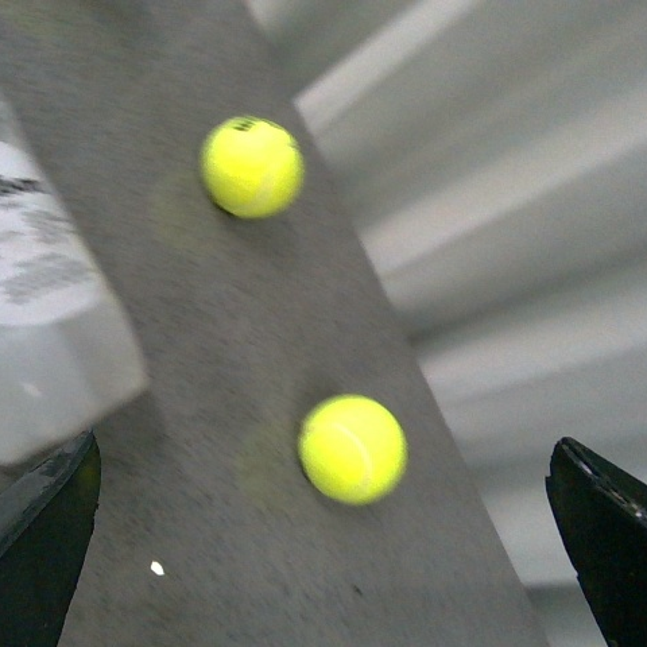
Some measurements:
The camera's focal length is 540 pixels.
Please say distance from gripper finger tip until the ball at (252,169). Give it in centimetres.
Around 28.9 cm, I'd say.
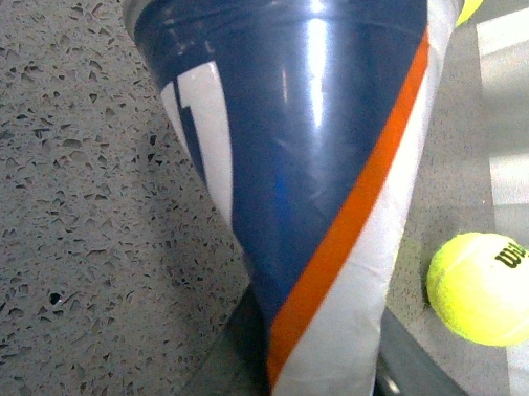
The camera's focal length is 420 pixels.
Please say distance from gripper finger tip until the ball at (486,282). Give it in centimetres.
Around 18.8 cm, I'd say.
